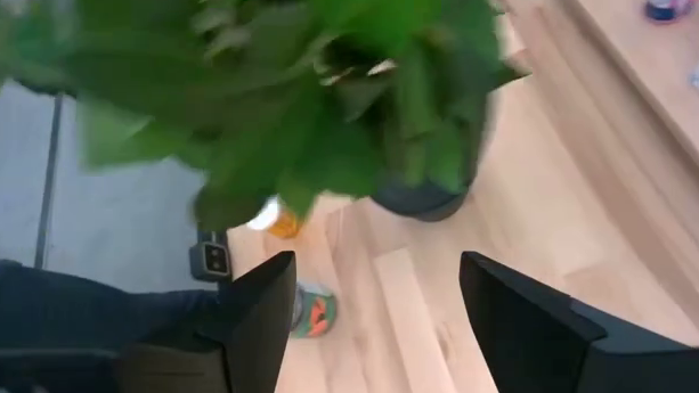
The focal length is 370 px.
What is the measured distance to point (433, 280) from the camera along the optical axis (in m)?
0.413

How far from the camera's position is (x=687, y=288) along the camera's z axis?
1.083ft

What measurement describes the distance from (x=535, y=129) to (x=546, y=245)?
136mm

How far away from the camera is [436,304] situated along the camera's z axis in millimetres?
404

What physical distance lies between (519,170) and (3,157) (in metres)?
3.478

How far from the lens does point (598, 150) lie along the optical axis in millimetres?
394

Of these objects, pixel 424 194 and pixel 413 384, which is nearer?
pixel 424 194

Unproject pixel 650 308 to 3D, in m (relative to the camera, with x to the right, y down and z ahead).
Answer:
(0.275, 0.102, 0.335)

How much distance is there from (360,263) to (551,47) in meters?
0.352

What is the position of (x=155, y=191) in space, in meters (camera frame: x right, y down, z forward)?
(-0.994, -0.023, 1.888)

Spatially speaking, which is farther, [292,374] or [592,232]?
[292,374]

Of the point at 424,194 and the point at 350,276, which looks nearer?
the point at 424,194

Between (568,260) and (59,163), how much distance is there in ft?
9.439

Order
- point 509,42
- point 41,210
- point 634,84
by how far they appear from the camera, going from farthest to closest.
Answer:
point 41,210
point 509,42
point 634,84

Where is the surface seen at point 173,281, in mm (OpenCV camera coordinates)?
(-782, 382, 1637)

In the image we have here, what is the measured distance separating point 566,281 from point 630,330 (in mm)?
352

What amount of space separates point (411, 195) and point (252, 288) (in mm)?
297

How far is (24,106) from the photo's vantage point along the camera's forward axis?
2.793 meters

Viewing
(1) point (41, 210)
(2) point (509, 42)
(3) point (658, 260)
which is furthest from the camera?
(1) point (41, 210)

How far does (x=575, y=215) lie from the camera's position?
0.382 meters

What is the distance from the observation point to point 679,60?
1.152ft

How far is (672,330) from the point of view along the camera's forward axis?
0.324 m

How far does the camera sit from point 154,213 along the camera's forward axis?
1839 mm
